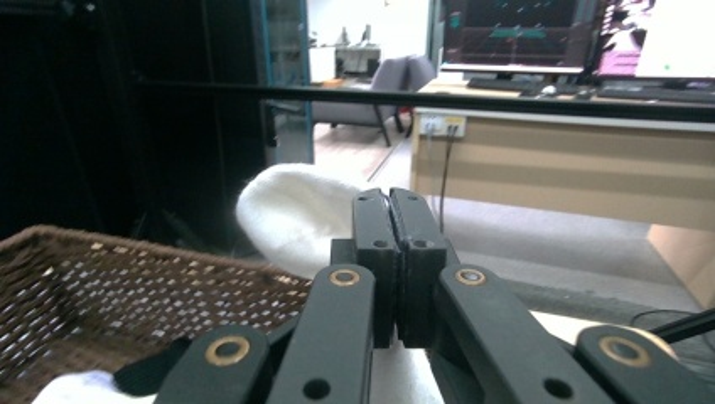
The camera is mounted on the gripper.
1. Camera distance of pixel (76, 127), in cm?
The camera sees pixel (76, 127) at a depth of 119.2cm.
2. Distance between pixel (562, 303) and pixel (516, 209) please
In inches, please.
Straight-line distance, pixel (562, 303) to pixel (516, 209): 32.2in.
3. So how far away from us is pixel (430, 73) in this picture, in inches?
The camera is separated from pixel (430, 73) by 128.0in.
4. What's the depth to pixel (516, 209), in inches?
Pixel (516, 209) appears at a camera distance of 83.7in.
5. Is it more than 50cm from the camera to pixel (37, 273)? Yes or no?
No.
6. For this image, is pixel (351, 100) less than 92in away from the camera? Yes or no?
Yes.
